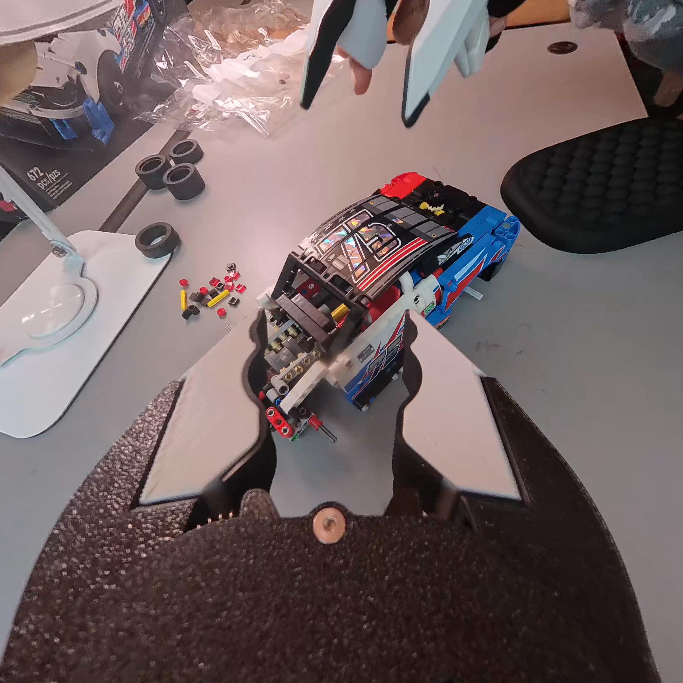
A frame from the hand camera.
### The surface at <91, 319>: more than 650 mm from the lens or not? Write 1 for yes and 0 for no.
0

### Of the surface at <619, 52> and the surface at <560, 624>, which one is farther from the camera? Tell me briefly.
the surface at <619, 52>

### Which is at less depth: the surface at <290, 107> or the surface at <525, 185>? Answer in a sentence.
The surface at <525, 185> is the nearer one.

### How far back from the lens is the surface at <249, 295>? Use millimeters. Answer in a sentence.
I'd say 276 mm.

### How far into the scene is the surface at <233, 118>, counting from the camera? Use millimeters. Tell me briefly.
Depth: 418 mm.

### How much distance lies between the surface at <525, 185> and the surface at <249, 295>, point to point? Use millimeters. Answer in a sentence.
It's about 275 mm.

